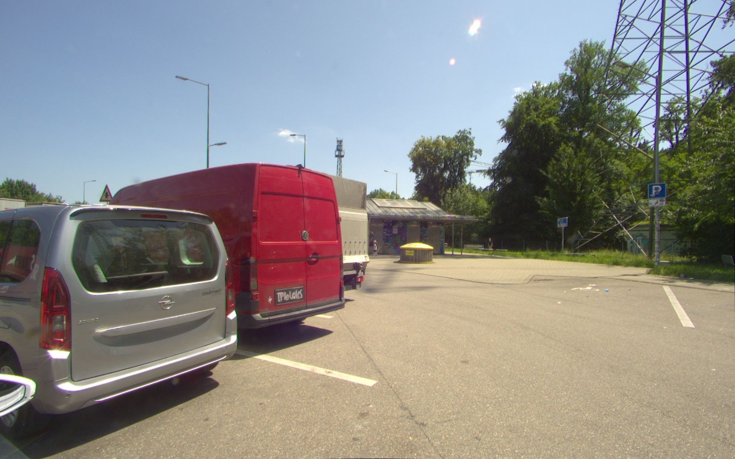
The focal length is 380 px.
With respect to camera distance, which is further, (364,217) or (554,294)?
(554,294)

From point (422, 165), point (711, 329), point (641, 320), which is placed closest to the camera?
point (711, 329)

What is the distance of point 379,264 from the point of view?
68.2ft

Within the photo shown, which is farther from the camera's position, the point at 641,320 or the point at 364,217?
the point at 364,217

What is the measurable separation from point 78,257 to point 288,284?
265 centimetres

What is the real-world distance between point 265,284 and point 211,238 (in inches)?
52.2

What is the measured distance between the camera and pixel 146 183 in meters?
6.83

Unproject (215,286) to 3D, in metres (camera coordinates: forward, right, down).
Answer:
(3.82, -1.55, 0.49)

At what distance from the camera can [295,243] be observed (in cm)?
536

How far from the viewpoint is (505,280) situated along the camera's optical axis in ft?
45.6

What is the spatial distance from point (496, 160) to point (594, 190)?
82.8ft

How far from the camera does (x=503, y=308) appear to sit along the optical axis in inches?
326

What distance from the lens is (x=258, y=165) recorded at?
5009mm

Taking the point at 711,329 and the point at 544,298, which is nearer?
the point at 711,329

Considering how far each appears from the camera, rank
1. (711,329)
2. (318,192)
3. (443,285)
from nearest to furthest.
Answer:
(318,192) < (711,329) < (443,285)

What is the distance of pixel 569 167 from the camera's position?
32.6 metres

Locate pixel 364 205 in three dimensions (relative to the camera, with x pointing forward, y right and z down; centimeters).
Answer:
(957, -9, -77)

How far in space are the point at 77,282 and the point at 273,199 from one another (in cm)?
264

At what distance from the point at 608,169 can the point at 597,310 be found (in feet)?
163

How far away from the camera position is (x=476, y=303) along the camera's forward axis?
8.94 meters

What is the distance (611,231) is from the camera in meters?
47.7

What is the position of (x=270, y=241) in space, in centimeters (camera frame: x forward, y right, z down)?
(505, -131, 7)

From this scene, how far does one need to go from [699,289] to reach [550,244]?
4012 centimetres
